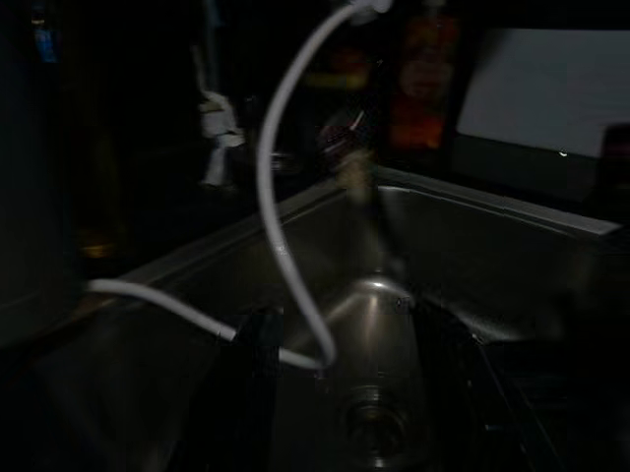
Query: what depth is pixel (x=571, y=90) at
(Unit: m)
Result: 0.557 meters
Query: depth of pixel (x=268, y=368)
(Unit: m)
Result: 0.088 meters
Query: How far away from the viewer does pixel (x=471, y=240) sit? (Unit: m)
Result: 0.492 meters
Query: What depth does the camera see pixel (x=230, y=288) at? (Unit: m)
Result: 0.389 meters
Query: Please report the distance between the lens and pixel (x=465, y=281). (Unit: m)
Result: 0.517 meters
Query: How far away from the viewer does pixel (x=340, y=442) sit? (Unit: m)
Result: 0.437 meters
